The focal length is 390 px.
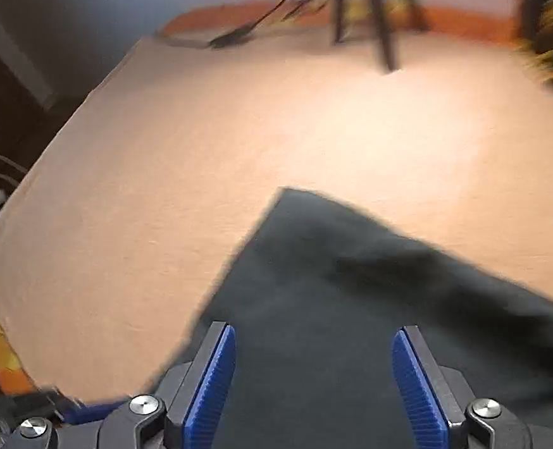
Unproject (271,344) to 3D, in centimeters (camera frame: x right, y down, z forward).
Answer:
(-0.5, 8.7, 27.4)

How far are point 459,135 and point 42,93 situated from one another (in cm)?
202.4

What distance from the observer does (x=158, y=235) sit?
38.4cm

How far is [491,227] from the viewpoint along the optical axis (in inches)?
10.52

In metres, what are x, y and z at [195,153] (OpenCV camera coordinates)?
(-0.092, -0.079, 0.428)

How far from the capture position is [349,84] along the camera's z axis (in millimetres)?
401

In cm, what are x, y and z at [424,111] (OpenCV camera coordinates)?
(14.1, -10.9, 34.6)

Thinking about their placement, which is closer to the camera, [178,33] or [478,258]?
[478,258]

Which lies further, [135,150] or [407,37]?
[135,150]

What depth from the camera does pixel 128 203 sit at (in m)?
0.427

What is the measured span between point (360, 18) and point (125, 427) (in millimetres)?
528

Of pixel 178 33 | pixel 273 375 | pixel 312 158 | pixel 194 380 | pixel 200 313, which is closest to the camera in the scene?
pixel 194 380

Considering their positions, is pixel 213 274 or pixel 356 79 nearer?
pixel 213 274

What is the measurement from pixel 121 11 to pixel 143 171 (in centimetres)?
60.3

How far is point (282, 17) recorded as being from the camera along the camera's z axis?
1.746ft

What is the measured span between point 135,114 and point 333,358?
44.5 centimetres

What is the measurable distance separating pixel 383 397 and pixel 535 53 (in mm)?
373

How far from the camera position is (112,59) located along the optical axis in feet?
3.434

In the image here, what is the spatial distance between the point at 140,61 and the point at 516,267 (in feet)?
2.141

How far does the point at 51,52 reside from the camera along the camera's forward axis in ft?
4.105

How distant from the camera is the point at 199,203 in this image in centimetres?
38.5

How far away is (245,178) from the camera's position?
381mm

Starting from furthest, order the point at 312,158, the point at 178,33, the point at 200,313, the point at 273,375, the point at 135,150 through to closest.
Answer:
the point at 178,33, the point at 135,150, the point at 312,158, the point at 200,313, the point at 273,375
